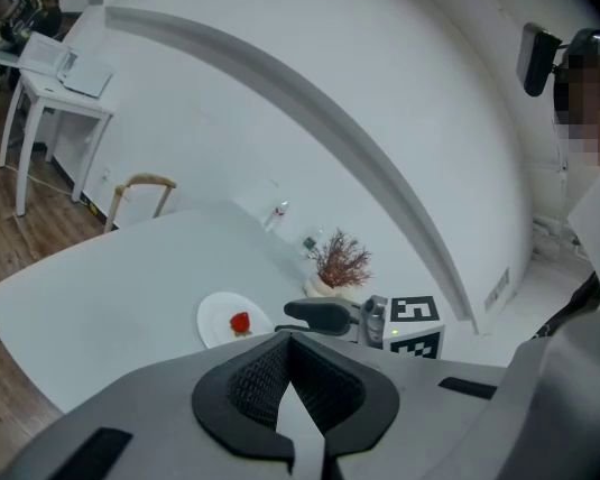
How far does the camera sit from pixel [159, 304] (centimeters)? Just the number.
17.8

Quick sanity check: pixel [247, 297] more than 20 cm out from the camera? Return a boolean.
True

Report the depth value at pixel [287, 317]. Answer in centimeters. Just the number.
38.9

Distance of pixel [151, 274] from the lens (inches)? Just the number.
8.0

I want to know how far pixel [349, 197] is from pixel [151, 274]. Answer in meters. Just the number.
0.977

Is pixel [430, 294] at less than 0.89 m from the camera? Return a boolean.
False

